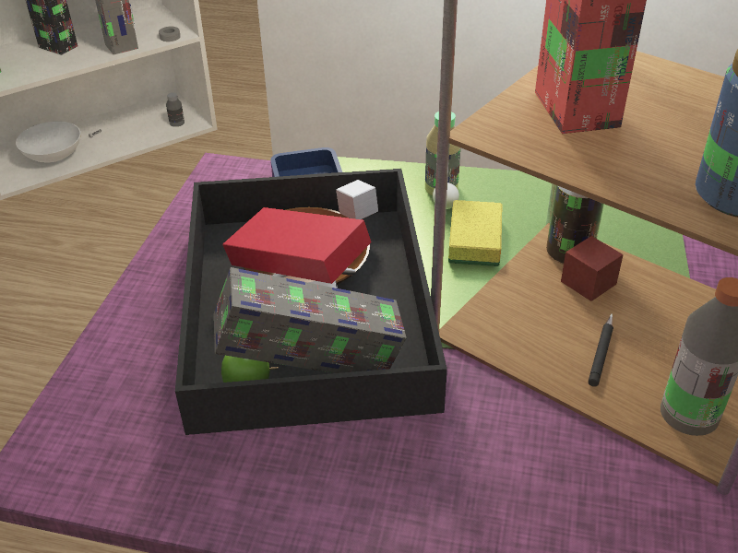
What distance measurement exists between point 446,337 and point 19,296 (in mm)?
1403

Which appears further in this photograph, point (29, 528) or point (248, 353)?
point (29, 528)

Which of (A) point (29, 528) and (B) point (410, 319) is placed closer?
(B) point (410, 319)

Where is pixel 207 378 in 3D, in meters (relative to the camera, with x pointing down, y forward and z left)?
(0.124, 1.068, 0.197)

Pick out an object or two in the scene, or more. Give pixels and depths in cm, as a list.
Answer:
- sponge (475, 233): 123.0 cm
- box (305, 324): 96.2 cm

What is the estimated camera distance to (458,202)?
1.29 m

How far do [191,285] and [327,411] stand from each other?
0.24 m

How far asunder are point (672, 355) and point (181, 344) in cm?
59.4

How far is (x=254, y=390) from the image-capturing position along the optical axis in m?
0.97

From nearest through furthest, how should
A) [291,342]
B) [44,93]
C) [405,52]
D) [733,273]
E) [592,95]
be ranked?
[592,95] < [291,342] < [733,273] < [405,52] < [44,93]

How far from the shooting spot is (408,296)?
3.857 ft

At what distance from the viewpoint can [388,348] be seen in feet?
3.30

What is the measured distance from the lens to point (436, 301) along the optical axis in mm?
1070

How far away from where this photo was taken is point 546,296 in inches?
45.94

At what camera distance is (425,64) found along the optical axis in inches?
64.23

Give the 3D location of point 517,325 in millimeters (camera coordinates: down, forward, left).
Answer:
(63, 1125, -191)

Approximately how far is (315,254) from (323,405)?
0.615ft

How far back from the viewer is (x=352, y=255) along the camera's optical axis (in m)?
1.10
